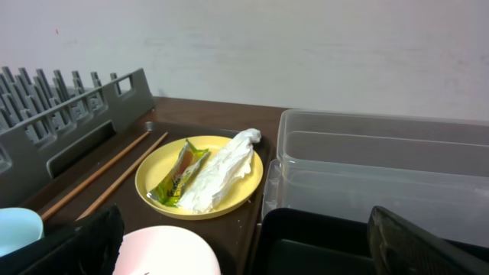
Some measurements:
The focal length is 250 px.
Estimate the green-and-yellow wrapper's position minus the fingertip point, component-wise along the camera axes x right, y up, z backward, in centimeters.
(-10.3, -4.3, -24.4)
